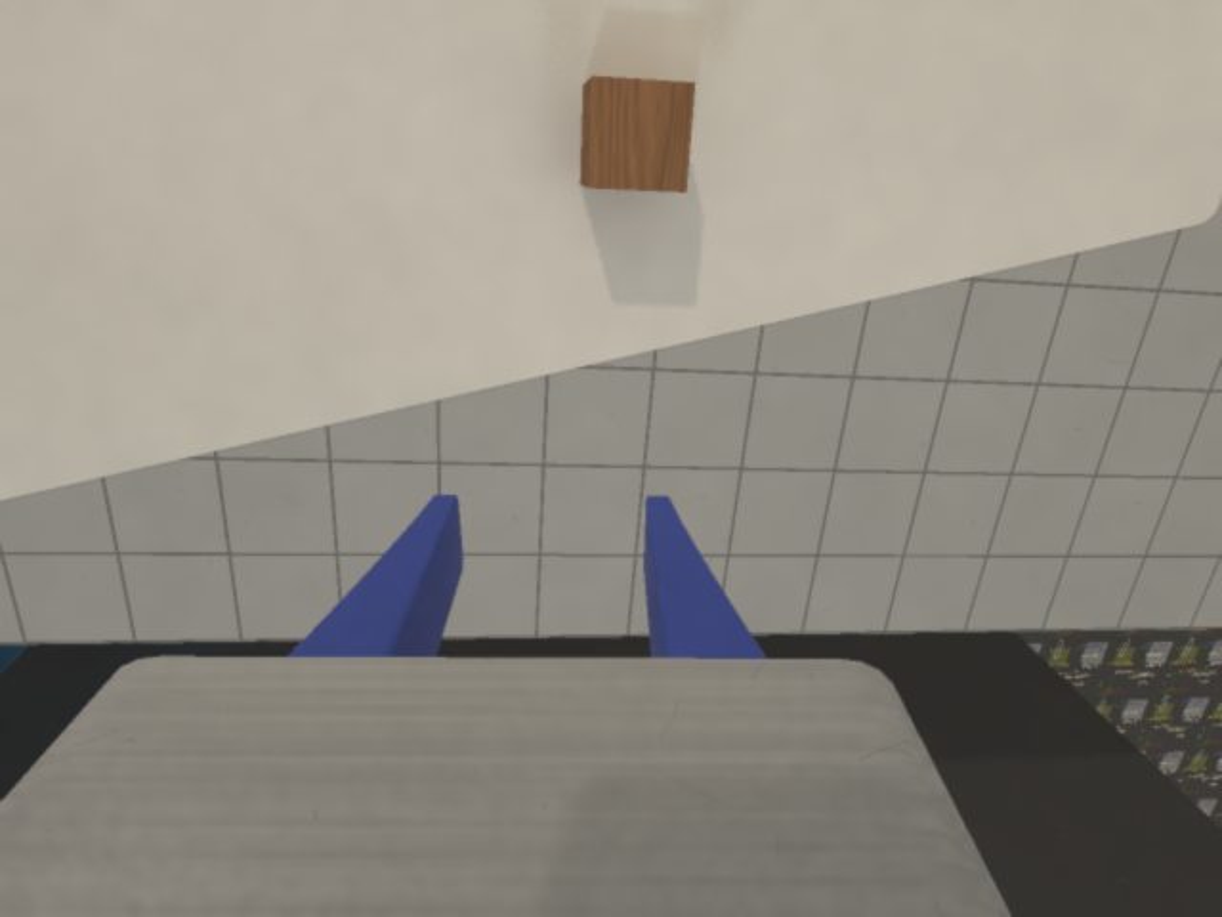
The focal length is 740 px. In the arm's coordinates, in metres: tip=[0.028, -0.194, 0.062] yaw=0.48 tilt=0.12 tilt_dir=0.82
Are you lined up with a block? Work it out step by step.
Block: at (636, 134)
Where the gripper would land: (533, 351)
Error right in the picture ≈ 0.033 m
Error up in the picture ≈ 0.076 m
Picture right, in the arm's axes = (cos(yaw), sin(yaw)) = (cos(0.48), sin(0.48)) = (0.887, 0.462)
Picture up, in the arm's axes = (-sin(yaw), cos(yaw)) = (-0.462, 0.887)
Move = error right × picture right + error up × picture up = 0.033 × (0.887, 0.462) + 0.076 × (-0.462, 0.887) = (-0.006, 0.083) m
New position = tip + move = (0.028, -0.194) + (-0.006, 0.083) = (0.022, -0.111) m
Distance to move = √((-0.006)² + 0.083²) = 0.083 m
Lined up (within 0.02 m)? 0.083 ≥ 0.02, so no
